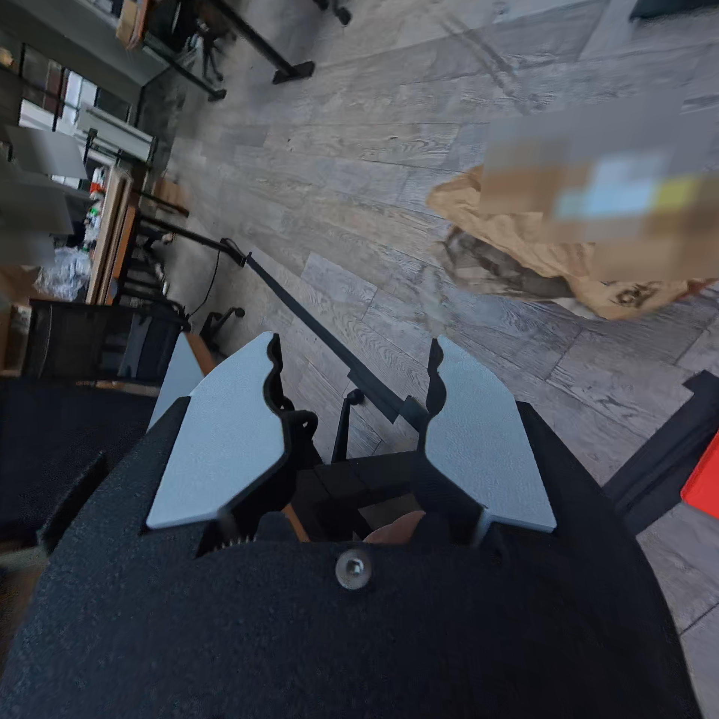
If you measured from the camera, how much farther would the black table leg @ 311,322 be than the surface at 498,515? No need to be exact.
approx. 5 ft

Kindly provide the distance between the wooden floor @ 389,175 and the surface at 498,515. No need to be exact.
approx. 5 ft

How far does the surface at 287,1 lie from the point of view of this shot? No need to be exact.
approx. 8 ft

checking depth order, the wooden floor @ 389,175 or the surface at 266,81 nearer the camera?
the wooden floor @ 389,175

